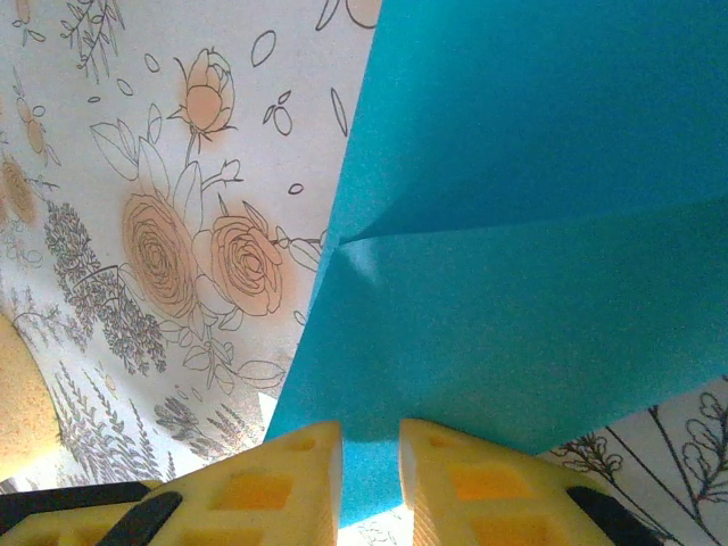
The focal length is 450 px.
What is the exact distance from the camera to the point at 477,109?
2.44 inches

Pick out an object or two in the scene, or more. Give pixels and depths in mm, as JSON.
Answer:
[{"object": "part-folded teal sheet", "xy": [523, 228], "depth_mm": 62}]

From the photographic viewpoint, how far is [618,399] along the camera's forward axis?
62 mm

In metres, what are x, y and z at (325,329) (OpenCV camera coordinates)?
(-0.008, 0.012, 0.091)

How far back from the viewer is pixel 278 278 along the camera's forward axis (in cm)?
10.3

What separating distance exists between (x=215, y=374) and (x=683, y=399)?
0.117 m

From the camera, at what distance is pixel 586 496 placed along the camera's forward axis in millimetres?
61

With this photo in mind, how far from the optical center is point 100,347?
0.605 ft

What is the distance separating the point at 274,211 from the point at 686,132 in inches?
2.90

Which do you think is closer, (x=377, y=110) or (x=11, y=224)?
(x=377, y=110)

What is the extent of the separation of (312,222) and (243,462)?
0.153 ft

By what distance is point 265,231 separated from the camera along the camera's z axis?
0.331 feet

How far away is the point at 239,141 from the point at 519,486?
85 millimetres

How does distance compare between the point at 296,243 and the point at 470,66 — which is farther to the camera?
the point at 296,243

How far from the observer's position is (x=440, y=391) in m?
0.078

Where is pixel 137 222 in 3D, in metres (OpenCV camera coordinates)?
(-0.070, -0.015, 0.135)

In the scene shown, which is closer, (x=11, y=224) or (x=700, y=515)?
(x=700, y=515)

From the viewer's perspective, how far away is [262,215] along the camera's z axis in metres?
0.100
